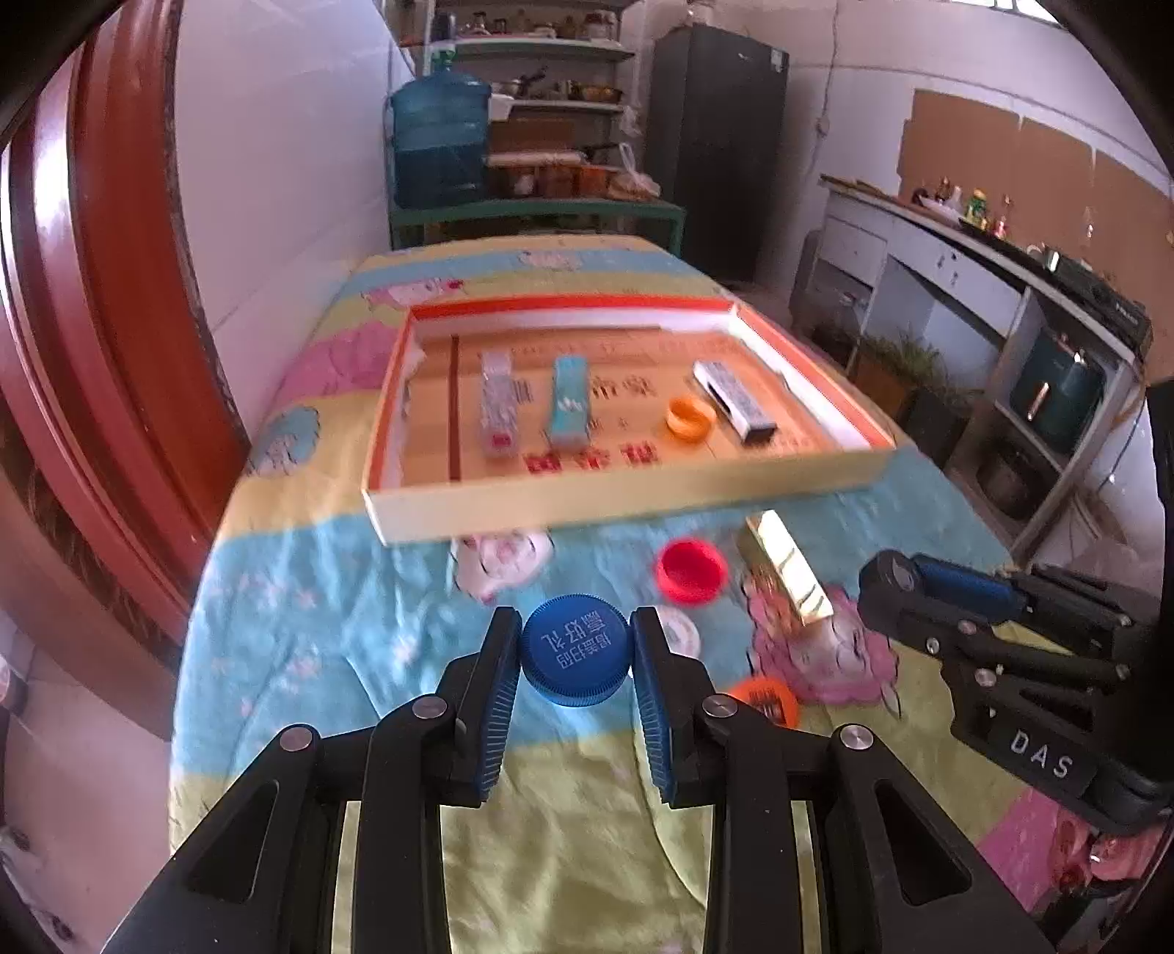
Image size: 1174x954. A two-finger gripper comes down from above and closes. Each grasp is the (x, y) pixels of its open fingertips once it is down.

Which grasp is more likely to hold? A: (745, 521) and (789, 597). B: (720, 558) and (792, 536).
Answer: B

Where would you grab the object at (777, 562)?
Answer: [[730, 585], [817, 566]]

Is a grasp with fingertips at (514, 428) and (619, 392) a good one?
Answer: No

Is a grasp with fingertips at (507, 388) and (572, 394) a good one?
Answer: No

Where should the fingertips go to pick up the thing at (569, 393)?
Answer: [[535, 407], [605, 410]]

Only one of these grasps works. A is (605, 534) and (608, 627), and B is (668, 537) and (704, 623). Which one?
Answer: B

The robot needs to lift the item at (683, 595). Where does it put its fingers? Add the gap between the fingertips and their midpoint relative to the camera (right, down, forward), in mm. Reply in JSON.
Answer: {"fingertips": [[634, 555], [742, 598]], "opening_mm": 53, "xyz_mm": [48, 33, 194]}

